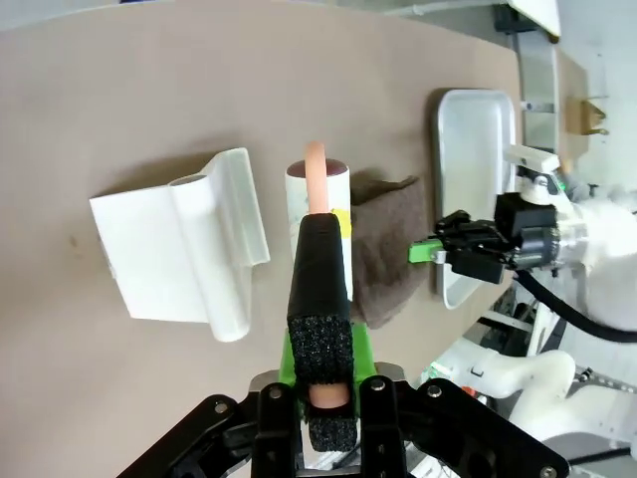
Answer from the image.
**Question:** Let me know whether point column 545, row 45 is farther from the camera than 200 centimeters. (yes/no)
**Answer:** yes

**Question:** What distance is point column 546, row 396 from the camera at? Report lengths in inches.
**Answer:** about 27.8 inches

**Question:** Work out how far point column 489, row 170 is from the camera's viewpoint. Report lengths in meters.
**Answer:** about 0.649 meters

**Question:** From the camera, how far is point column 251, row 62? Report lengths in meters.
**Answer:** about 0.283 meters

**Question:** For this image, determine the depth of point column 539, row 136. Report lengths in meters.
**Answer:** about 2.787 meters

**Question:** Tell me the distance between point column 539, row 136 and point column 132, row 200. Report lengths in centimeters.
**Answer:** about 349.3 centimeters

